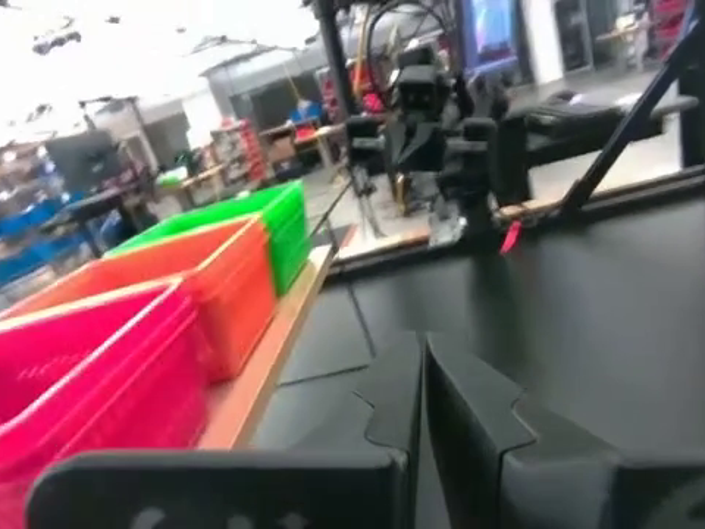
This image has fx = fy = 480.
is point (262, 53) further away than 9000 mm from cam No
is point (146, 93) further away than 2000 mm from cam Yes
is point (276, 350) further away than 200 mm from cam Yes
